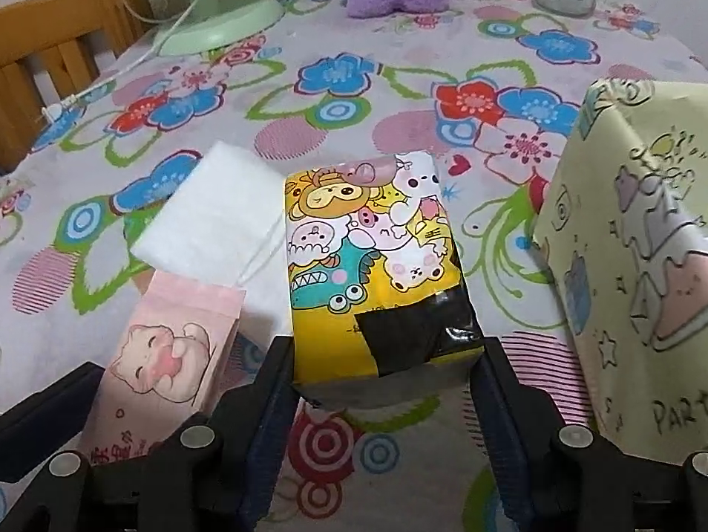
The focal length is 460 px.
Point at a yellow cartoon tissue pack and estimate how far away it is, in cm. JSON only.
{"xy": [387, 329], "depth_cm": 11.4}
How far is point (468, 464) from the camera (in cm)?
15.7
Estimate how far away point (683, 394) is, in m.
0.095
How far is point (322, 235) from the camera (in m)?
0.134
